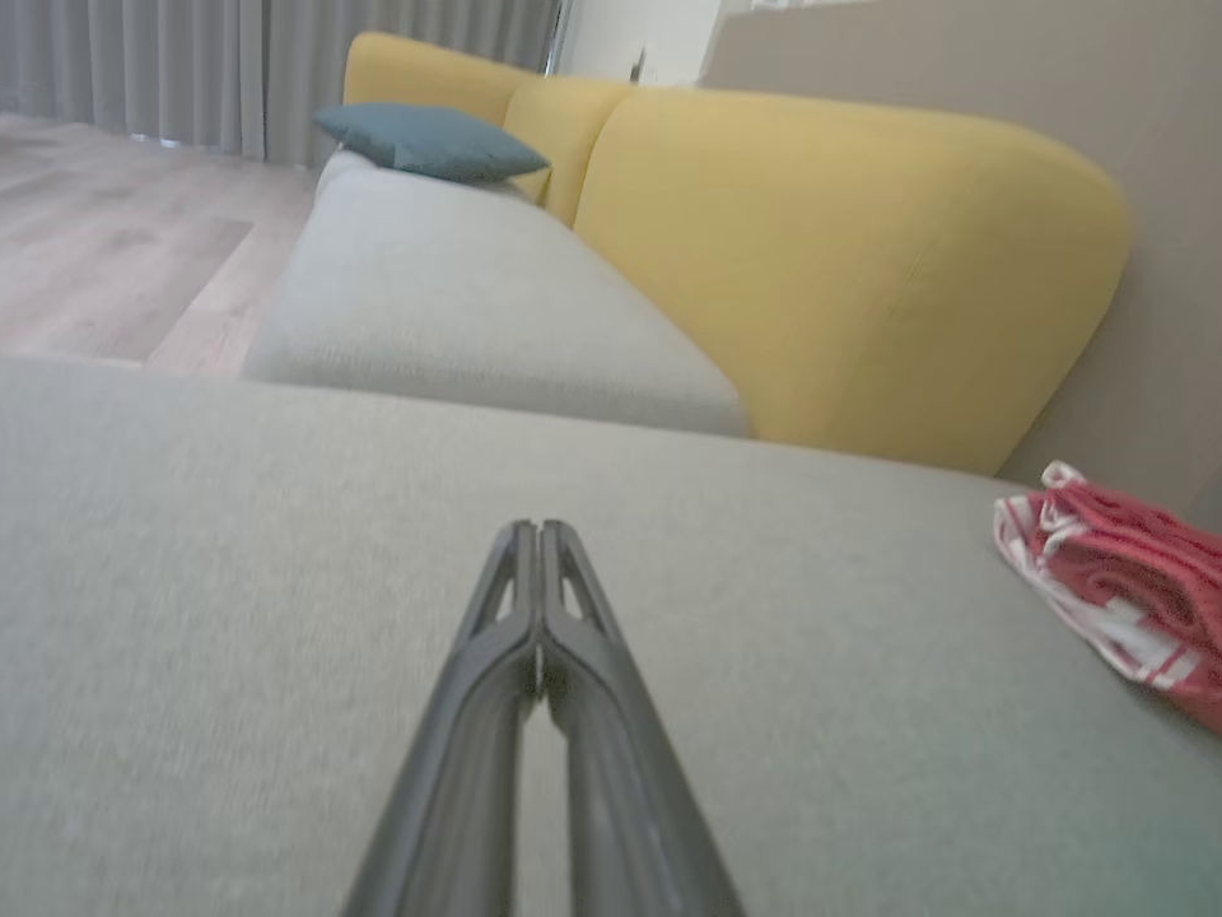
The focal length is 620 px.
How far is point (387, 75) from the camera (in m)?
2.431
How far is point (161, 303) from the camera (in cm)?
138.2
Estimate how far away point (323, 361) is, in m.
0.590
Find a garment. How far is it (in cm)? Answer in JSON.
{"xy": [1174, 600], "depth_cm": 32.6}
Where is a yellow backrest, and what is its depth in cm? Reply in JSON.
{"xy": [840, 254], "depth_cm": 68.0}
